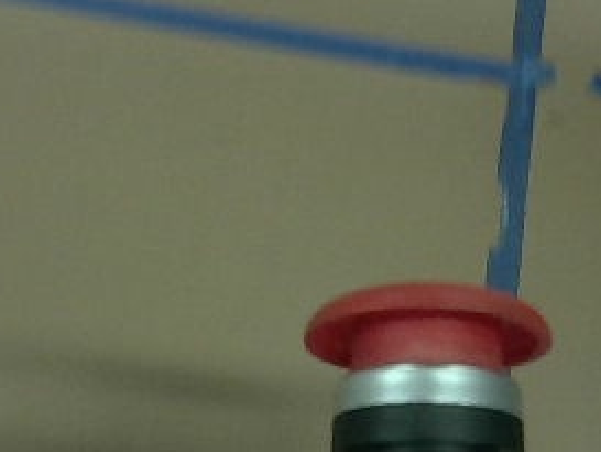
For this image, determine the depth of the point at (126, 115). About 13.0 inches
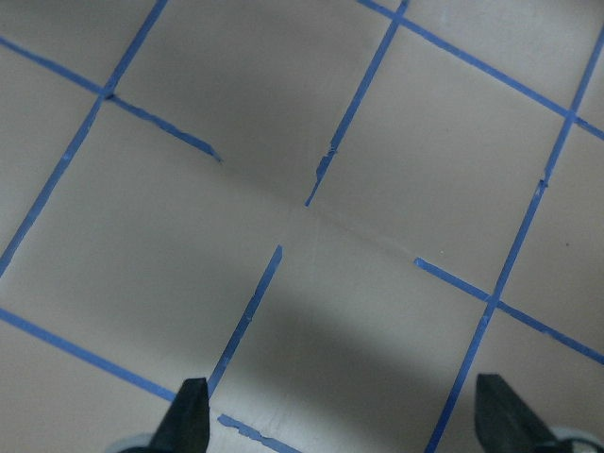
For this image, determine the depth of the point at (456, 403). About 18.6 inches
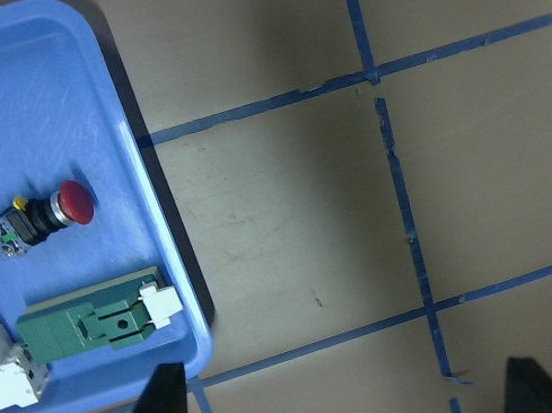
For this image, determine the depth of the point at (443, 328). About 20.5 inches
